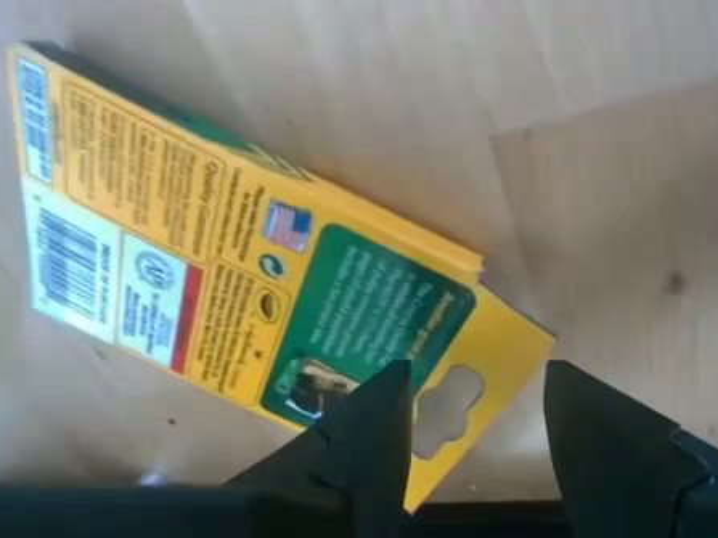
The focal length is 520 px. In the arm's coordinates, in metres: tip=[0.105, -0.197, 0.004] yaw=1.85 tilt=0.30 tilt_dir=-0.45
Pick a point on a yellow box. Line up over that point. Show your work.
Yellow box: pixel (216, 259)
Going straight down, the gripper lands at: (479, 368)
Gap right in the image ≈ -0.057 m
Gap up in the image ≈ 0.022 m
Image right, in the arm's axes = (cos(yaw), sin(yaw)) = (cos(1.85), sin(1.85)) = (-0.276, 0.961)
Image up, in the arm's axes = (-sin(yaw), cos(yaw)) = (-0.961, -0.276)
Move = gap right × image right + gap up × image up = -0.057 × (-0.276, 0.961) + 0.022 × (-0.961, -0.276) = (-0.005, -0.061) m
New position = tip + move = (0.105, -0.197) + (-0.005, -0.061) = (0.100, -0.258) m
Length of the move = √((-0.005)² + (-0.061)²) = 0.061 m
Lined up already (within 0.02 m)? 0.061 ≥ 0.02, so no
